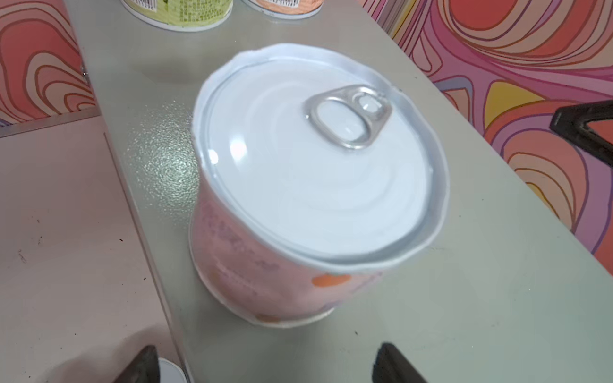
[INFO] viewer distance to the counter seen at (472, 372) (inches): 5.4
[INFO] farther from viewpoint the pink tin seen at (315, 191) vs the point at (216, 45): point at (216, 45)
[INFO] depth offset the point at (200, 299) relative to the point at (289, 161) (inches): 1.5
[INFO] the point at (36, 187) camera depth (inches): 17.2
[INFO] the point at (293, 91) distance to camera (inches): 3.7
[INFO] the point at (403, 119)/the point at (121, 2) farther from lens: point at (121, 2)
[INFO] true distance the pink tin seen at (315, 191) to the counter seen at (472, 372) (inches): 4.4
